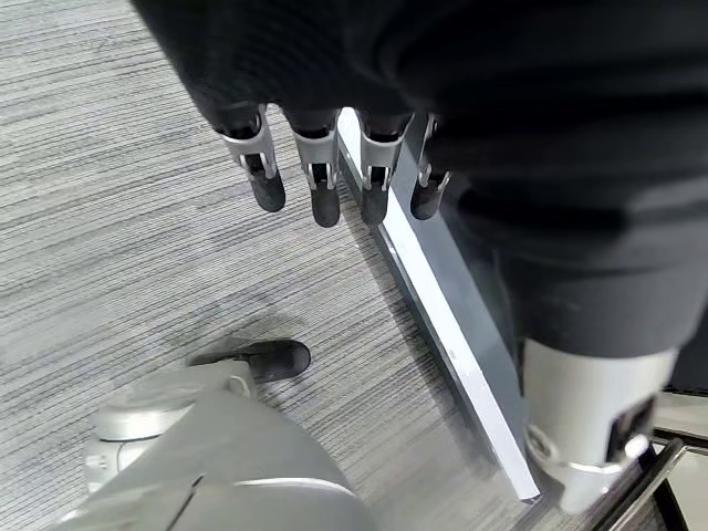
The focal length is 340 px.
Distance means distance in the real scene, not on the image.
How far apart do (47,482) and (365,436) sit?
0.439 meters

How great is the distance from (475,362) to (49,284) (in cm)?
60.3

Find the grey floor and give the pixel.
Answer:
(101,166)

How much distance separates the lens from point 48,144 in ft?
1.624

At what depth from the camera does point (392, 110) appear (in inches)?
2.96

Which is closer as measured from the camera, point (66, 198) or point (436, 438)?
point (66, 198)

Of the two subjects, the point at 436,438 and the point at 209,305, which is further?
the point at 436,438

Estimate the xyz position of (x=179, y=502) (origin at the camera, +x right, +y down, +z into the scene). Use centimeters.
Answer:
(-6.4, 7.6, 12.2)

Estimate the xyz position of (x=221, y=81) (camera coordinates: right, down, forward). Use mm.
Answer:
(-28, -41, 70)

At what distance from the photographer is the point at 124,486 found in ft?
0.459

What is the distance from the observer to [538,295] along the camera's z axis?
2.50 inches

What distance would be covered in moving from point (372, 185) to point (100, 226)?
1.683 feet

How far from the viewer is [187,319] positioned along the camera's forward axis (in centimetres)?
52.1

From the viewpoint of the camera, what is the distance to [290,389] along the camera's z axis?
0.549m

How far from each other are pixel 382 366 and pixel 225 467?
1.520ft

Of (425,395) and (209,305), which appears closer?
(209,305)

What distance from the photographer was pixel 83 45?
1.701ft

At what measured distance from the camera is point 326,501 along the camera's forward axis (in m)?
0.127
